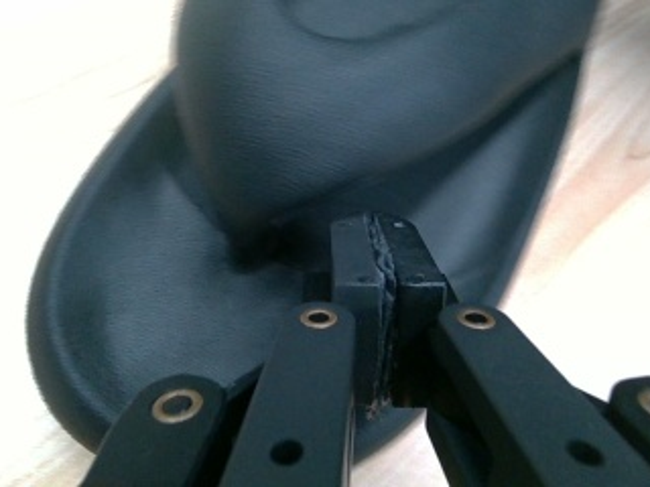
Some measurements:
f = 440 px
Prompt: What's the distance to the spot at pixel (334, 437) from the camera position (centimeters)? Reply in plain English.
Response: Depth: 5.1cm.

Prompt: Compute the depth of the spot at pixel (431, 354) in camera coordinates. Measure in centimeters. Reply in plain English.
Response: That's 8.0cm.

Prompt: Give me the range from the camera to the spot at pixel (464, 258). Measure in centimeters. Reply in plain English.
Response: Looks like 12.3cm.

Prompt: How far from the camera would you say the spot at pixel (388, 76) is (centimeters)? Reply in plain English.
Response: Depth: 9.5cm.

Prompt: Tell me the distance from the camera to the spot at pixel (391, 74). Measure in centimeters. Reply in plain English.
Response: Around 9.5cm.

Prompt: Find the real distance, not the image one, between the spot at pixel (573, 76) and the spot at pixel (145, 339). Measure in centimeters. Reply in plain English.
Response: About 18.8cm, straight-line.

